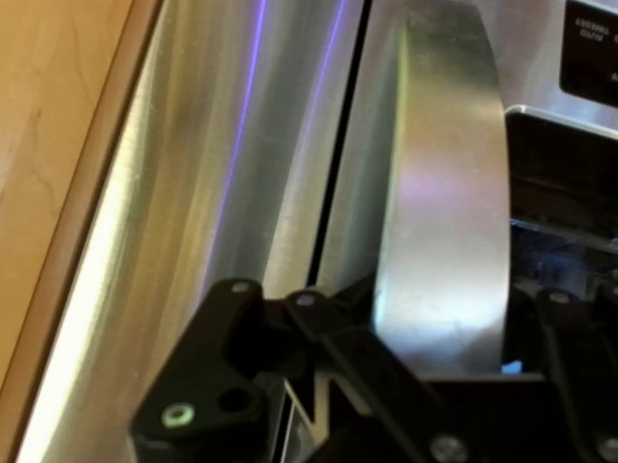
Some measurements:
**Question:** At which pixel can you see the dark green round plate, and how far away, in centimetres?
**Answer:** I don't see a dark green round plate.

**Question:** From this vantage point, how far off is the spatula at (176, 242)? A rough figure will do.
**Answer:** I don't see any spatula in this image.

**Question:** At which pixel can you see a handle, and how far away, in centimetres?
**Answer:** (449, 181), 13 centimeters

